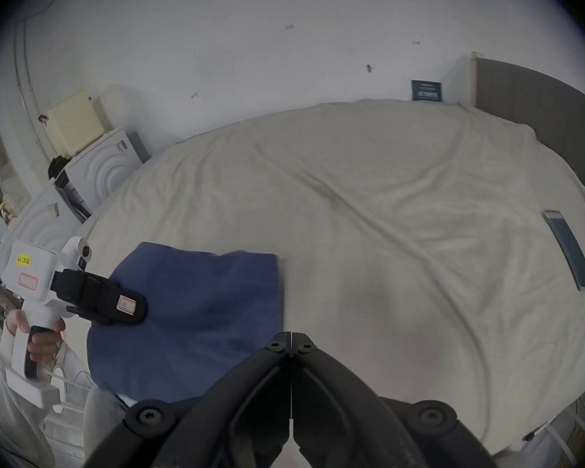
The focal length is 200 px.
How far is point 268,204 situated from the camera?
1.075 ft

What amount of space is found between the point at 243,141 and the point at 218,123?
0.629 meters

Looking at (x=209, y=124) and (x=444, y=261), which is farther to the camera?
(x=209, y=124)

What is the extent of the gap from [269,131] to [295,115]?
20.2 cm

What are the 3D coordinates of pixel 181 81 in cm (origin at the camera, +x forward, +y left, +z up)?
(87.9, 65.5, 92.9)

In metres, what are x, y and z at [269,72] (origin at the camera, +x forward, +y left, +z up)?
(0.837, 0.116, 0.840)

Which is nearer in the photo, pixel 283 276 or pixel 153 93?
pixel 283 276

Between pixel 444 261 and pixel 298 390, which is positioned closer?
pixel 298 390

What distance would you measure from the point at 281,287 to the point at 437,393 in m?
0.190

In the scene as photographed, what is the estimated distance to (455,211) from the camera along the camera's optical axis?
229 millimetres

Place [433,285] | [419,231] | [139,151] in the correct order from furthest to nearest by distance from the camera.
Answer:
[139,151], [419,231], [433,285]

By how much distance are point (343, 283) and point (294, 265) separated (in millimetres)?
61

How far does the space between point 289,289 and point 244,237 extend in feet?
0.369

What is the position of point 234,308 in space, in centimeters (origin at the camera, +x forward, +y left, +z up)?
(19.1, 5.9, -7.5)

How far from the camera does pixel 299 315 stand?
0.191 meters

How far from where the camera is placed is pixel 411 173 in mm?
305

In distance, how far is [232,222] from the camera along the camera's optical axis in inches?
12.54

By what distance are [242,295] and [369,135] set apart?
0.464 m

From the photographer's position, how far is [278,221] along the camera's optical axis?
0.294 m

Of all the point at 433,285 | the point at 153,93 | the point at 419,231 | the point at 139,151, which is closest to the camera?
the point at 433,285

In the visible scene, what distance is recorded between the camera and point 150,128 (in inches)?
44.11

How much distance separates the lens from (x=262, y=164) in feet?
1.443

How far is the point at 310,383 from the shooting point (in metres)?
0.067
